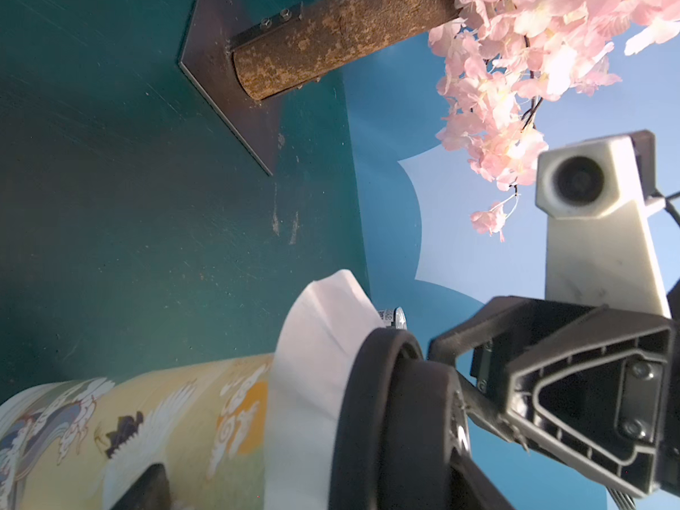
**Distance between the leak-proof paper at (x=300, y=411) and the spot at (x=188, y=378) please
Use mm.**
About 51 mm

**Where along the depth axis is the dark base plate at (x=223, y=77), counting from the camera in mm?**
About 319 mm

**Calculate the distance from the dark base plate at (x=223, y=77) to the spot at (x=634, y=358). Use mm.**
About 325 mm

**How far are the spot at (x=460, y=303) and the spot at (x=220, y=45) from each other in mm?**
About 535 mm

**Ranking the leak-proof paper at (x=300, y=411) and the spot at (x=634, y=358) by distance from the camera, which comes out farther?**
The spot at (x=634, y=358)

**Tell me how far into the scene the spot at (x=460, y=303) sits, measured from the camera. Use mm.**
About 676 mm

